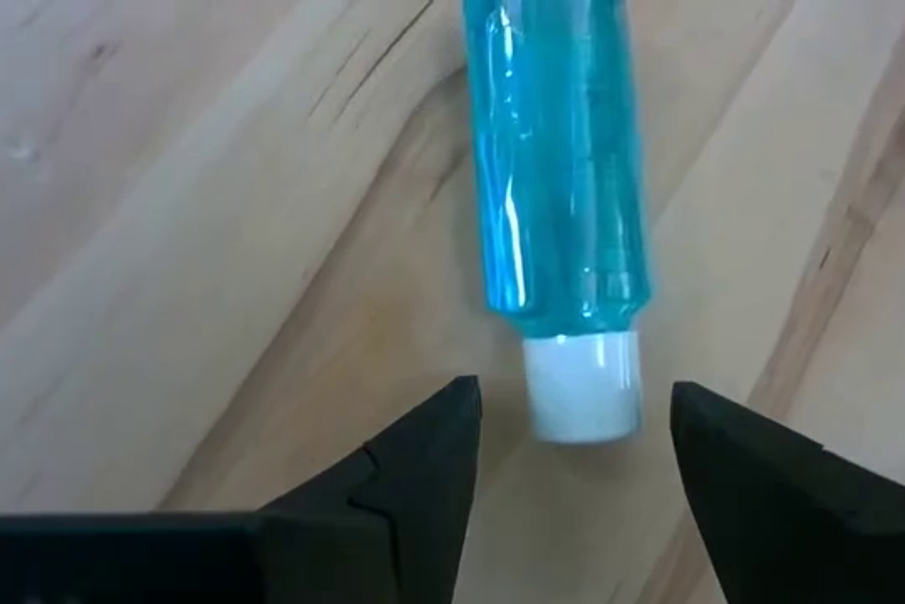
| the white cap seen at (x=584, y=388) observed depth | 10 cm |
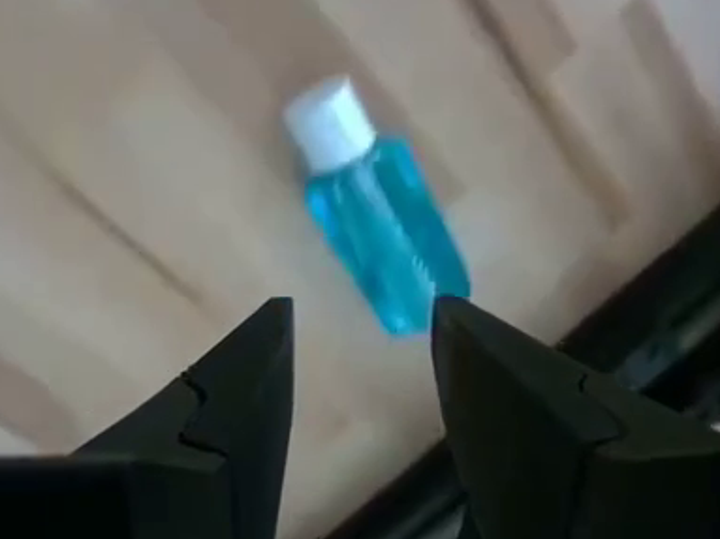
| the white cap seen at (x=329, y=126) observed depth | 18 cm |
